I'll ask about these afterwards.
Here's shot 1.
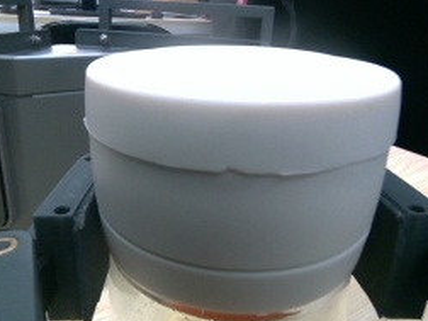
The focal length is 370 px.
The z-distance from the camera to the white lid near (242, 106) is 5.2cm.
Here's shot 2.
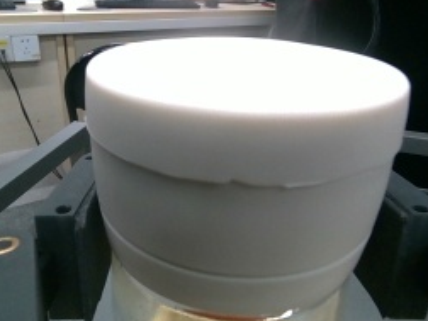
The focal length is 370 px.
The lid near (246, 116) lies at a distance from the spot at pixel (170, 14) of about 154.5cm.
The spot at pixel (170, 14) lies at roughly 146.9cm from the camera.
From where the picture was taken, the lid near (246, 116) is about 5.2cm away.
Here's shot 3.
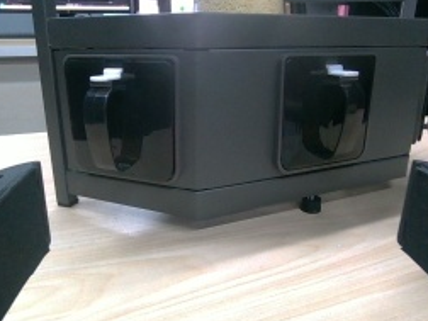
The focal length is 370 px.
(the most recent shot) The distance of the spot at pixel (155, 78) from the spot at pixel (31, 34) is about 163.9cm.
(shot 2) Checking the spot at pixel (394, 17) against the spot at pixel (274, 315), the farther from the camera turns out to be the spot at pixel (394, 17).
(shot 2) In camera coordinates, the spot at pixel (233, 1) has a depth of 178.7cm.
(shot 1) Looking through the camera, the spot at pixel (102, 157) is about 6.6cm away.
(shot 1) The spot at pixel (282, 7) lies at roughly 157.1cm from the camera.
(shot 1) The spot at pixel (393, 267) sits 7.8cm from the camera.
